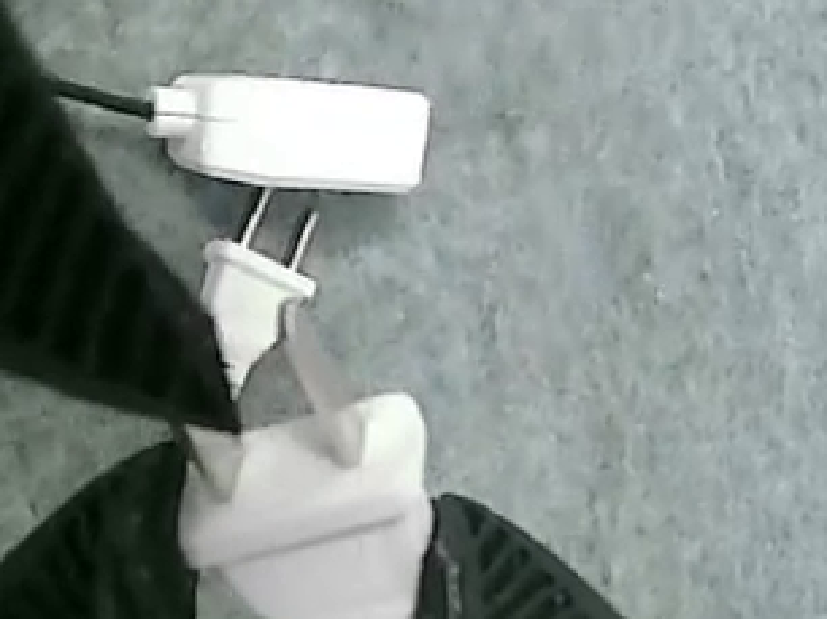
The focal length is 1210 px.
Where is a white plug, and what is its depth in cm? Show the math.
Location: (317, 136)
Edge pixels: (153, 123), (425, 144)
Size in pixels = √((425 − 153)² + (144 − 123)²) = 273 px
Physical size ≈ 5.6 cm
Depth = focal length × physical size / size in pixels = 1210 × 5.6 / 273 = 24.8 cm
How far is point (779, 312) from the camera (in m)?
0.367
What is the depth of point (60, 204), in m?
0.073
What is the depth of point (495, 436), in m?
0.301
